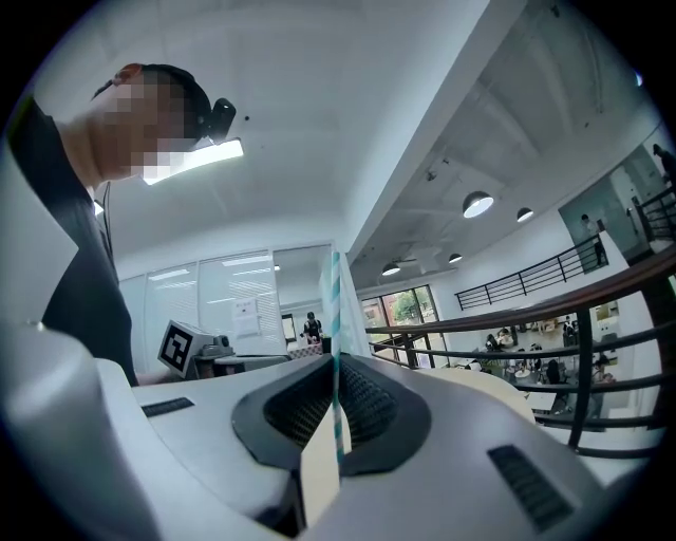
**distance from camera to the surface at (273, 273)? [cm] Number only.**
212

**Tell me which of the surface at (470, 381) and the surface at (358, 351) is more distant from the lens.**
surface at (358, 351)

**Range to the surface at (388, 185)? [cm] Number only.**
127

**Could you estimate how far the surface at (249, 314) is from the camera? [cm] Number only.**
187

